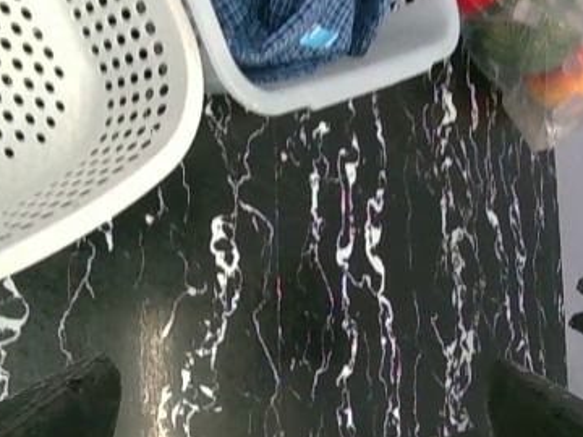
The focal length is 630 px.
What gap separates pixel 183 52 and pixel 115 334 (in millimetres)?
177

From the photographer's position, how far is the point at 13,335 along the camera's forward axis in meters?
0.358

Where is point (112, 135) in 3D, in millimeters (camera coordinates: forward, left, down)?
(386, 106, -49)

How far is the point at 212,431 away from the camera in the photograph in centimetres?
43.8

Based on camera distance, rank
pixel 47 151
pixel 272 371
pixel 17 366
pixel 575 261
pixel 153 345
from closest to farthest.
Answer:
pixel 17 366 → pixel 47 151 → pixel 153 345 → pixel 272 371 → pixel 575 261

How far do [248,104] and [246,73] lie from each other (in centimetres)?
6.5

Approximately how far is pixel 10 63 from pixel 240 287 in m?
0.210

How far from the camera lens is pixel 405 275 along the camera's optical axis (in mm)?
609

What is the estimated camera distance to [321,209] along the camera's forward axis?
541 mm

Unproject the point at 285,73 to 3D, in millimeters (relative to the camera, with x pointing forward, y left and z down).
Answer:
(430, 3, -95)

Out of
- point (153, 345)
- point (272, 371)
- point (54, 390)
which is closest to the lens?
point (54, 390)

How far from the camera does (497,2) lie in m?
0.669

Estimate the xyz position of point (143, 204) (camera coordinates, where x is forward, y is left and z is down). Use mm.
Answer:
(427, 98, -8)

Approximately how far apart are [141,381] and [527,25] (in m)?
0.534

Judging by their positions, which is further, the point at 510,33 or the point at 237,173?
the point at 510,33

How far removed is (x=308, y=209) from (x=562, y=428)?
1.422ft

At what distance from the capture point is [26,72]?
1.250 feet

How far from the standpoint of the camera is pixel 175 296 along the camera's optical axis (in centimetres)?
43.3

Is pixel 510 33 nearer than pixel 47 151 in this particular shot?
No

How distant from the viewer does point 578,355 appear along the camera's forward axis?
2.845 feet

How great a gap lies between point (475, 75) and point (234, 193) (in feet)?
1.304

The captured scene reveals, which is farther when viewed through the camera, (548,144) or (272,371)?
(548,144)

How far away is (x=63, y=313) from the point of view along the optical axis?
1.245ft
